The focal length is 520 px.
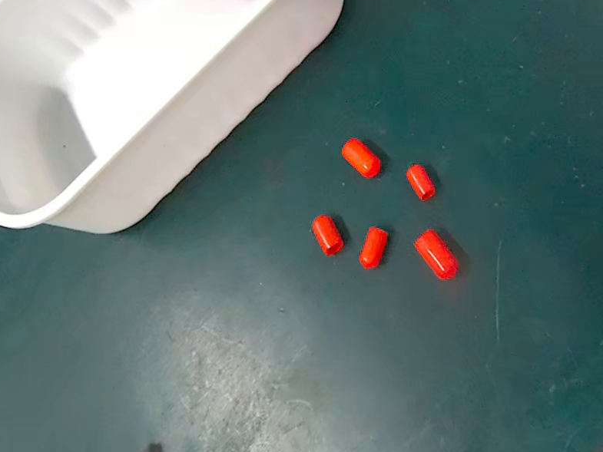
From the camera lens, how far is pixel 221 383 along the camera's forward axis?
11.61 inches

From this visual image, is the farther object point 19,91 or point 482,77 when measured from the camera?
point 19,91

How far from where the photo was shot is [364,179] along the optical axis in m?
0.29

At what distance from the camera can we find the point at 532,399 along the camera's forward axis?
0.745 feet

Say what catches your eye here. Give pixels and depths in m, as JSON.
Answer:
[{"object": "green table mat", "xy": [257, 420], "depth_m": 0.280}, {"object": "storage box", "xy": [210, 117], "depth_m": 0.312}]

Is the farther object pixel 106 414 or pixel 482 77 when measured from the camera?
pixel 106 414

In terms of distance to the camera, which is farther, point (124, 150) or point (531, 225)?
point (124, 150)

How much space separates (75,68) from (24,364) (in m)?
0.20

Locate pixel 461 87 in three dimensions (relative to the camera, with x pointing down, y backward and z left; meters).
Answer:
(-0.074, -0.282, -0.092)

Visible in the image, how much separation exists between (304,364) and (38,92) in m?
0.28

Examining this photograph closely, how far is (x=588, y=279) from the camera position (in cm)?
22.9

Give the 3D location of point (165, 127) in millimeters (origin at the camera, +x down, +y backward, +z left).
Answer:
(-51, -292, 72)

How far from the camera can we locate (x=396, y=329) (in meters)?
0.26

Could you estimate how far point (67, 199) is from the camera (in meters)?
0.29

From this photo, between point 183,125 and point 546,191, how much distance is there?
0.655 ft

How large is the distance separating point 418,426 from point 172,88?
19.9 centimetres

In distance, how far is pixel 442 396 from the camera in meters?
0.24

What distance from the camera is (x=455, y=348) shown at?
24.7 cm
